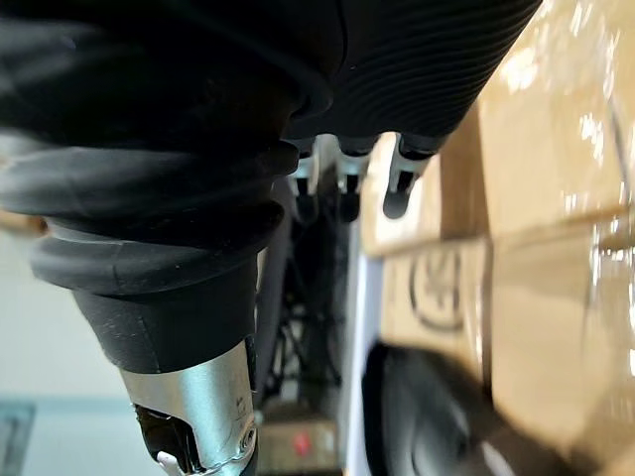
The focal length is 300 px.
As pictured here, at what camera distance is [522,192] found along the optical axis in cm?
20.0

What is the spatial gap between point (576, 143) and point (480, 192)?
6.6 centimetres

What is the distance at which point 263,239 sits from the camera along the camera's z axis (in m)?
0.065

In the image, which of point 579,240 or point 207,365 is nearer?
point 207,365

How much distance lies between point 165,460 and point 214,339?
0.040m

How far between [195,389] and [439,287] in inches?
9.35

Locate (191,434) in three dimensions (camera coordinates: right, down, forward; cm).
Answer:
(-3.0, 4.7, 7.6)

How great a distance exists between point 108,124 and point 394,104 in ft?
0.214

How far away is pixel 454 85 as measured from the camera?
0.072 metres

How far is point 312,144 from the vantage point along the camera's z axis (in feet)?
0.416

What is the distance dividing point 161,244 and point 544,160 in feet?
0.748

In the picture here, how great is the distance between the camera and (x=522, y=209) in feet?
0.652

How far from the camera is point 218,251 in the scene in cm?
5.7

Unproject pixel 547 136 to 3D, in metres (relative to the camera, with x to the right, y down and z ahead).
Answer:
(0.149, -0.072, 0.190)

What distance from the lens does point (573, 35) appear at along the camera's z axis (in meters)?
0.181

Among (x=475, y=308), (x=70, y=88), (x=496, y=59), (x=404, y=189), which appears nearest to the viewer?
(x=70, y=88)

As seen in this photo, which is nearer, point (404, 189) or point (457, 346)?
point (404, 189)

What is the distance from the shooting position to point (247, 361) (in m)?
0.084

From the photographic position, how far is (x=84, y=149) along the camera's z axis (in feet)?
0.149

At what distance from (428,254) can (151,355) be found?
10.36 inches

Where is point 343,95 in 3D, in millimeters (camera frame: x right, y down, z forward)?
(8, -39, 75)

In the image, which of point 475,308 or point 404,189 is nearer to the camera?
point 404,189

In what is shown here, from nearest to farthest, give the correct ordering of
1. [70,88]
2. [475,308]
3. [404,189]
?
[70,88]
[404,189]
[475,308]
